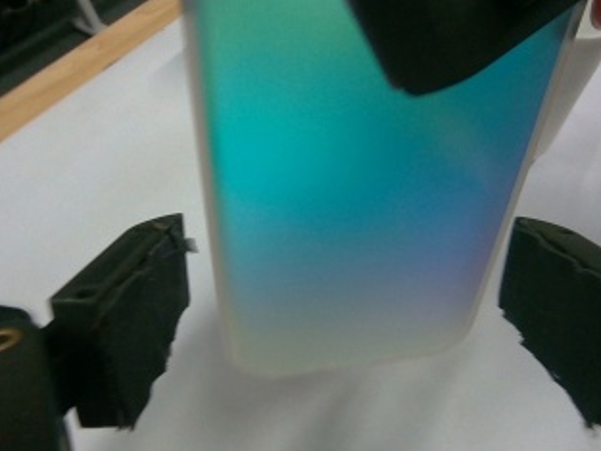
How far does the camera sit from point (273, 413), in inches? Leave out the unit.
7.9
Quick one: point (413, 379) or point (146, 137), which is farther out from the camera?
point (146, 137)
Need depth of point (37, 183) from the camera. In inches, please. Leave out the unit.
12.2
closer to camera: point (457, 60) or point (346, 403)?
point (457, 60)
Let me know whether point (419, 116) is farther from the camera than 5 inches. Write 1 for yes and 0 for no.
0
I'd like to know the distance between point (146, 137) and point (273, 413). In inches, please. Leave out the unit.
9.0
